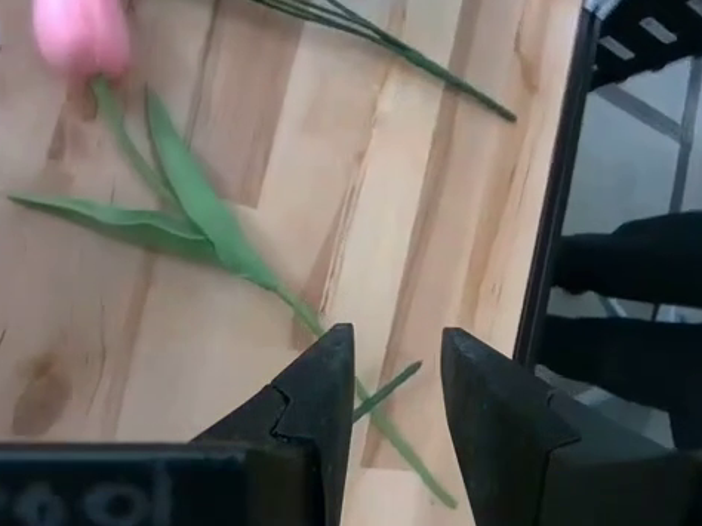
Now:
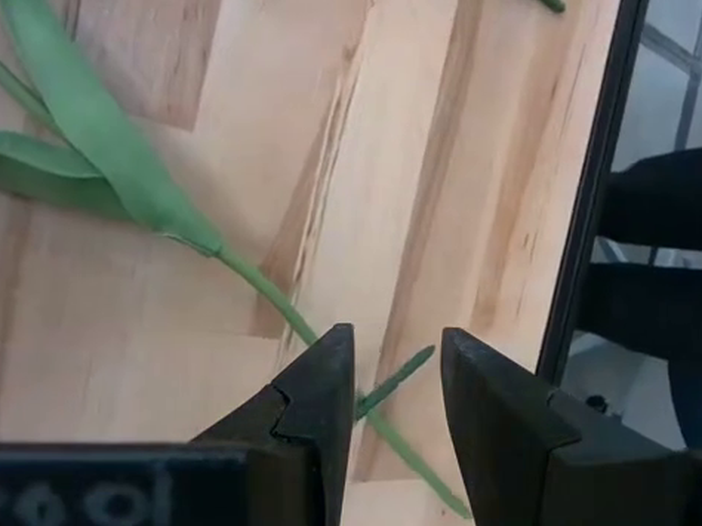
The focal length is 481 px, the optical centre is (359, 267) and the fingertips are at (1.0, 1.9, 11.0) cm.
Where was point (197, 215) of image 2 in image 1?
[261, 263]
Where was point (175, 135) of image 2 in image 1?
[247, 212]
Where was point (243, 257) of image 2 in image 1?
[288, 291]
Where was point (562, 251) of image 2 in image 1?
[523, 299]
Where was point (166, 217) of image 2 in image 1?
[243, 264]
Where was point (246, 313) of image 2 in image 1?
[287, 334]
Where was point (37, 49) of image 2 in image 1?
[172, 162]
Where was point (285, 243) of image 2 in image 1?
[314, 285]
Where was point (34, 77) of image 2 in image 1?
[169, 177]
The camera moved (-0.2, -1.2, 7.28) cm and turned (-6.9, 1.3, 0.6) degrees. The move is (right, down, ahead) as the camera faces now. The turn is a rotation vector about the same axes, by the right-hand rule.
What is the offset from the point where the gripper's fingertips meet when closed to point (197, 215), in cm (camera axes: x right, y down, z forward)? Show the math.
In image 1: (261, 263)
Lens distortion: small
Corrected for the turn = (261, 263) rotated by (6.9, -1.3, -0.6) degrees = (248, 206)
Parallax in x = 248 - 197 = 51 px
Pixels from centre = 248 - 359 = -111 px
Depth = (focal length · move right - pixels from centre · move ahead) / parallax = (481 · (-0.2) - (-111) · 7.28) / 51 = (-96.2 - (-808.08)) / 51 = 711.88 / 51 = 14.0 cm
Right of the camera = (x - centre x) · depth / focal length = (197 - 359) · 14.0 / 481 = -4.7 cm
Down from the camera = (y - centre y) · depth / focal length = (215 - 267) · 14.0 / 481 = -1.5 cm
Offset = (right, down, depth) - fingertips = (-4.7, -1.5, 14.0) - (1.0, 1.9, 11.0) = (-5.7, -3.4, 3.0) cm
Between the fingers? no
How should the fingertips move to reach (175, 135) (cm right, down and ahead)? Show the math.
In image 1: (247, 212)
Lens distortion: small
Corrected for the turn = (247, 212) rotated by (6.9, -1.3, -0.6) degrees = (232, 153)
Parallax in x = 232 - 175 = 57 px
Pixels from centre = 232 - 359 = -127 px
Depth = (focal length · move right - pixels from centre · move ahead) / parallax = (481 · (-0.2) - (-127) · 7.28) / 57 = (-96.2 - (-924.56)) / 57 = 828.36 / 57 = 14.5 cm
Right of the camera = (x - centre x) · depth / focal length = (175 - 359) · 14.5 / 481 = -5.5 cm
Down from the camera = (y - centre y) · depth / focal length = (135 - 267) · 14.5 / 481 = -4.0 cm
Offset = (right, down, depth) - fingertips = (-5.5, -4.0, 14.5) - (1.0, 1.9, 11.0) = (-6.5, -5.9, 3.5) cm
Between the fingers? no
